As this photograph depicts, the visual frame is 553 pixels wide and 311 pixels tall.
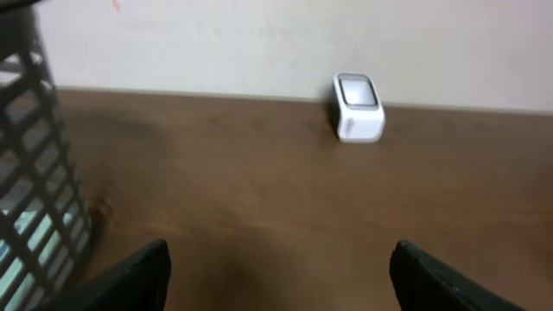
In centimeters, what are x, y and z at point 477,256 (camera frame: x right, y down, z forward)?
(28.0, 14.1, 39.1)

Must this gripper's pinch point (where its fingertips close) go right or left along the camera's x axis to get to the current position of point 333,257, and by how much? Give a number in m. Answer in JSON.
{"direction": "right", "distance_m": 0.073}

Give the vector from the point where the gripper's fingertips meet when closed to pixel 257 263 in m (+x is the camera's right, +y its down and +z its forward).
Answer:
(-0.025, 0.097, 0.248)

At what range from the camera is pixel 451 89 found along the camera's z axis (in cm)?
68.0

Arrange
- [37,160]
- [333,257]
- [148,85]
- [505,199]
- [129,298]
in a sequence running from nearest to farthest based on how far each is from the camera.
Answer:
1. [129,298]
2. [37,160]
3. [333,257]
4. [505,199]
5. [148,85]

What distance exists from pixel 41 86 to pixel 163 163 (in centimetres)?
26.2

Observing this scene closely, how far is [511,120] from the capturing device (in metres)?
0.71

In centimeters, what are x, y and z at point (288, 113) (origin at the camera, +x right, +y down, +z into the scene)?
(2.0, -9.1, 59.9)

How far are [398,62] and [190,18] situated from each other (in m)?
0.45

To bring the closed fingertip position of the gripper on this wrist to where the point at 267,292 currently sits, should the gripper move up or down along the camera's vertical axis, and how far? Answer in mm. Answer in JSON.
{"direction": "down", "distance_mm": 121}

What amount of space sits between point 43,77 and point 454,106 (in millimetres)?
813

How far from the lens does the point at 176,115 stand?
54.3 centimetres

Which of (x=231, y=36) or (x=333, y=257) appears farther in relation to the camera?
(x=231, y=36)

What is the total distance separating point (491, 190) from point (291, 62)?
45.0cm

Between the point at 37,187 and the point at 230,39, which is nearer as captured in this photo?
the point at 37,187

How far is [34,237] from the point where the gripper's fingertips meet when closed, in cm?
20.9

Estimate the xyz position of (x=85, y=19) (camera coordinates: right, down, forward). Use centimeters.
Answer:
(-34.7, -24.7, 50.0)

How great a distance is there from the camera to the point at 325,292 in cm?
32.7

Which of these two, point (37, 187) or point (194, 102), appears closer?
point (37, 187)

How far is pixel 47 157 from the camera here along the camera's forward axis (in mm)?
205

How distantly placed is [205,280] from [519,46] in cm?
79.5

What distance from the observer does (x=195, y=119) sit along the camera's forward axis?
1.777 ft

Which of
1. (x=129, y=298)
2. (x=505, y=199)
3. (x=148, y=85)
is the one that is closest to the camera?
(x=129, y=298)

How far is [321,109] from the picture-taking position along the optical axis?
62.9cm

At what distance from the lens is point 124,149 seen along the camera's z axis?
0.46 metres

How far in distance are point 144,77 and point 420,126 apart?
0.61 m

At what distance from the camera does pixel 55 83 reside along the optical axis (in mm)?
568
